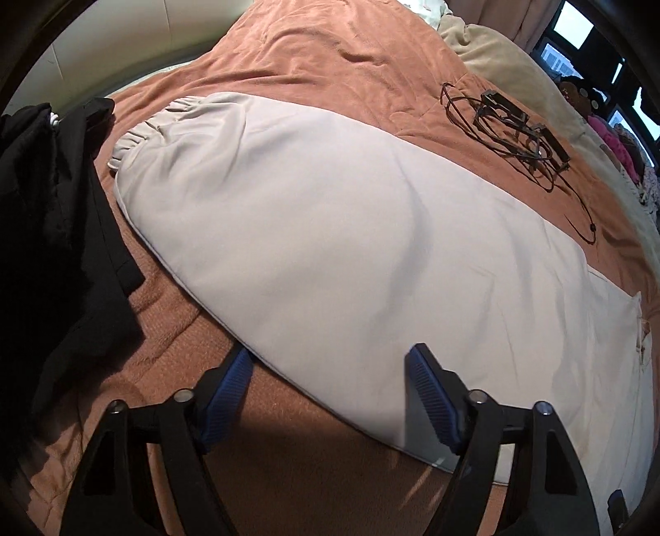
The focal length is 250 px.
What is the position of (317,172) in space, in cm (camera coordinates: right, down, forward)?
(-0.7, -6.8, 15.3)

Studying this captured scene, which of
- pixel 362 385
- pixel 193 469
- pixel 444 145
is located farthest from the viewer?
pixel 444 145

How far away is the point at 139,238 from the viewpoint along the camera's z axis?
117mm

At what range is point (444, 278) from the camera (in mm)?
140

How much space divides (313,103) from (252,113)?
0.273ft

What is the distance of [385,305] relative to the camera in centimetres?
12.2

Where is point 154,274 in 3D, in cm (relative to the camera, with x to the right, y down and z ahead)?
(-9.1, -0.2, 11.1)

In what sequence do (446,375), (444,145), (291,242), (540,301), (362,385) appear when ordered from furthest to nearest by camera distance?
(444,145) → (540,301) → (291,242) → (362,385) → (446,375)

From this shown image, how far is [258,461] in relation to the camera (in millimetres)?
82

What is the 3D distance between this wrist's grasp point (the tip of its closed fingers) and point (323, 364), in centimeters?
2.6

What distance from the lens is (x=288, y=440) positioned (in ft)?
0.293

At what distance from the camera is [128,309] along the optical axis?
91 millimetres

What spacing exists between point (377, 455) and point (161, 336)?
0.112 m

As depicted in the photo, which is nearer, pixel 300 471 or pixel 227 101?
pixel 300 471

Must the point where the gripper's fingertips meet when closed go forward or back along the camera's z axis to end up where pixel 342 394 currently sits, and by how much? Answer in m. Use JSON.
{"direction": "back", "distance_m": 0.029}

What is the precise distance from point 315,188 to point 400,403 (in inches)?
4.96

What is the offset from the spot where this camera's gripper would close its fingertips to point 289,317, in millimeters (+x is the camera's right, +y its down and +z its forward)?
(-17, -17, -20)

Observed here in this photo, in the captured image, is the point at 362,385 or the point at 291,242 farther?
the point at 291,242

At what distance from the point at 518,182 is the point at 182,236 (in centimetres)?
38.1

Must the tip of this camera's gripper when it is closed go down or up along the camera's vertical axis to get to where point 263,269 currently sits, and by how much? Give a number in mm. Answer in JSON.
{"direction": "up", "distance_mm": 39}

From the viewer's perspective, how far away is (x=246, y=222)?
12.4 cm

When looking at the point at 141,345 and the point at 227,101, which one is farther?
the point at 227,101

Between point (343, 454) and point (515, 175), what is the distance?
0.379m

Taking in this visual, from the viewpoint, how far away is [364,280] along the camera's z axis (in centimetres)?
12.5

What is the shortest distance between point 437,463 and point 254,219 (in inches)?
6.19

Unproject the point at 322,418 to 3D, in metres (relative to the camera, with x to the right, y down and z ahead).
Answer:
(-0.002, 0.060, 0.097)

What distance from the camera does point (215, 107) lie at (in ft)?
0.569
